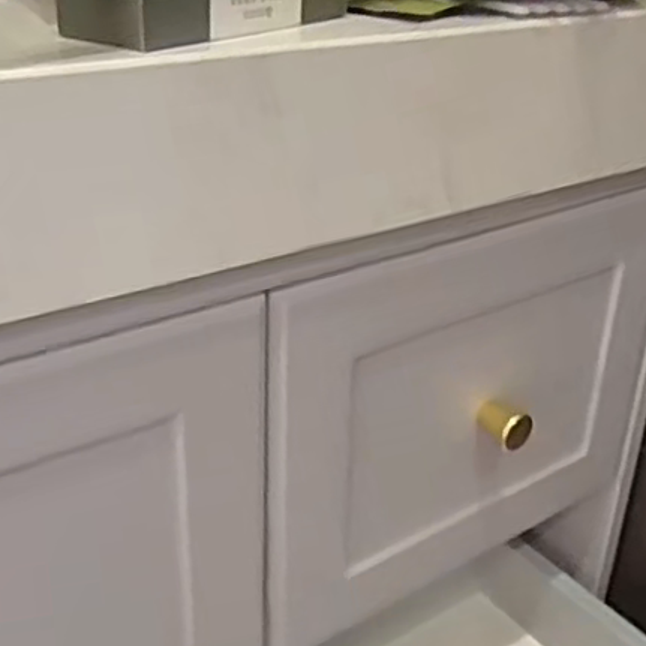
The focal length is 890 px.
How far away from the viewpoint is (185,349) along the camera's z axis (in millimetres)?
377

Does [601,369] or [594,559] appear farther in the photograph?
[594,559]

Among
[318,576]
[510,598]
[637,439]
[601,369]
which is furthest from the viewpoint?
[510,598]

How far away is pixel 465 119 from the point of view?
1.344 ft

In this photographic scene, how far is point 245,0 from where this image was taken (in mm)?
348

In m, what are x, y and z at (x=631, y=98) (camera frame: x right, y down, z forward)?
(0.165, -0.120, 0.477)

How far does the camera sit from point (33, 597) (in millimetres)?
406

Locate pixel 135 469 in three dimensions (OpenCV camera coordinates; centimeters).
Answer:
(-8.3, 6.5, 39.4)

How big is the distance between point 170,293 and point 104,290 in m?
0.03

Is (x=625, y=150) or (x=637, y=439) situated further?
(x=637, y=439)

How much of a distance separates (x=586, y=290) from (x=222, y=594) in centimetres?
28.4

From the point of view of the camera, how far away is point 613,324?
1.899ft

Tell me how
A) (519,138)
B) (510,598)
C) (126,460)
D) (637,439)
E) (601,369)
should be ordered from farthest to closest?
(510,598), (637,439), (601,369), (519,138), (126,460)

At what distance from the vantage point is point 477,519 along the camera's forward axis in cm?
56.2

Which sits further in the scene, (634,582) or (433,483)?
(634,582)

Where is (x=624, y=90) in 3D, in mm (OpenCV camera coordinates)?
(158, -122, 470)

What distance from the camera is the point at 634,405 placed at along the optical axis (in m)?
0.63

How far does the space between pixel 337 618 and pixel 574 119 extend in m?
0.30

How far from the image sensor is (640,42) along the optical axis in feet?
1.51

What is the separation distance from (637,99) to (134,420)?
12.35 inches

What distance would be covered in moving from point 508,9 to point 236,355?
20.3 cm

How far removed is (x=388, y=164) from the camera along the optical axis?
1.304 ft

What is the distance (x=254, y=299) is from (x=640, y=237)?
28.6 centimetres
